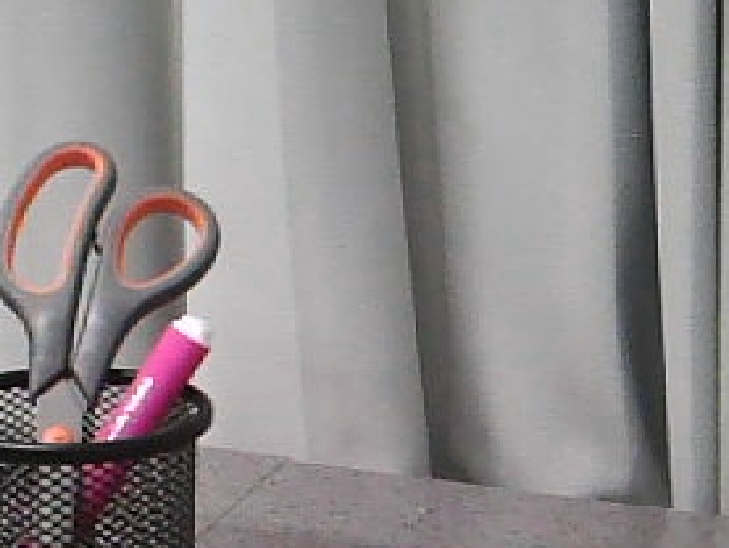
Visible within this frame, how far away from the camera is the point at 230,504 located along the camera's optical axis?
1.919 ft

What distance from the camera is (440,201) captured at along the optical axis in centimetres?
65.6

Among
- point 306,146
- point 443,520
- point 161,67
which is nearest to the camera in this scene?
point 443,520

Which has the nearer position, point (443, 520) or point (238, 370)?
point (443, 520)

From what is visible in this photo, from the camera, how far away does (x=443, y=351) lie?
26.20 inches

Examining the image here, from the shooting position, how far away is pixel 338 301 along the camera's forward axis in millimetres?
634

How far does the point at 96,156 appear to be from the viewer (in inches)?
18.47

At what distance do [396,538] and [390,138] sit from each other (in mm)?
197

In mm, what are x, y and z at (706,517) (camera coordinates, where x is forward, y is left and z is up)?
(592, -153, -110)

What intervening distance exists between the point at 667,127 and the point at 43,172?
28.5 centimetres

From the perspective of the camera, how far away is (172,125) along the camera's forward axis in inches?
27.28

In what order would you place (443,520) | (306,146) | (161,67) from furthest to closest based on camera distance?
(161,67), (306,146), (443,520)

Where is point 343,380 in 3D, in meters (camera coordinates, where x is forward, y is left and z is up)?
(0.643, 0.011, -0.053)

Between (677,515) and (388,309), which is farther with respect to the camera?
(388,309)

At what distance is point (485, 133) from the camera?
0.64 meters

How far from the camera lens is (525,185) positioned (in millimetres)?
635

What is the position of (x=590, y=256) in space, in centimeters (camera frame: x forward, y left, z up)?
(62.9, -10.8, 0.8)

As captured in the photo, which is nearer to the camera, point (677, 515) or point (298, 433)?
point (677, 515)

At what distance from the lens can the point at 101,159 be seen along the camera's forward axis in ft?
1.54

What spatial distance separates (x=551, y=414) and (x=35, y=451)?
0.35 metres

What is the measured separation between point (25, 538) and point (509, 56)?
14.07 inches

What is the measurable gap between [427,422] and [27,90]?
10.59 inches

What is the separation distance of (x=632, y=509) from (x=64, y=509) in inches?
12.48
